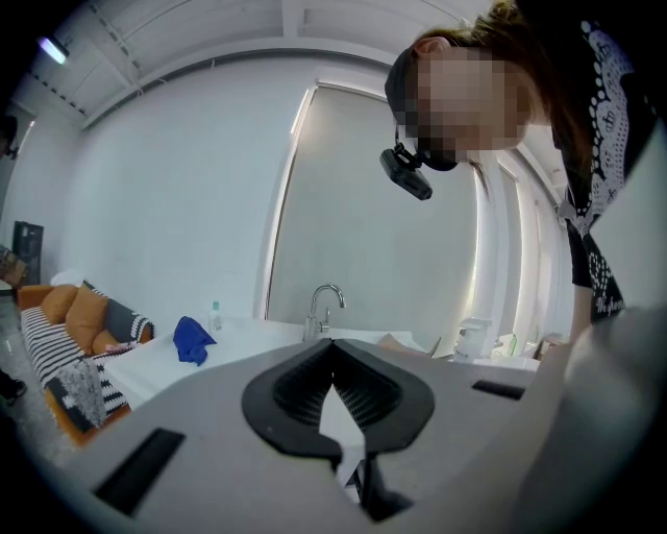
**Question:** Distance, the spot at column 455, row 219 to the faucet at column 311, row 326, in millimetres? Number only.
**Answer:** 1274

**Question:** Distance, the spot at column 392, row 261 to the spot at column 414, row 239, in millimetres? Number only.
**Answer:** 222

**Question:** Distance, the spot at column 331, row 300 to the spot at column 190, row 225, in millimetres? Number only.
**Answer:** 837

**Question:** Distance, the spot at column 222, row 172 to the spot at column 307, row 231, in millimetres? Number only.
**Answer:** 546

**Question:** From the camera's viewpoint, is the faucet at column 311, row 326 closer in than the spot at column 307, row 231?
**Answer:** yes

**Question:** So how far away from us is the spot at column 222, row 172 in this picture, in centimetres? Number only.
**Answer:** 63.1

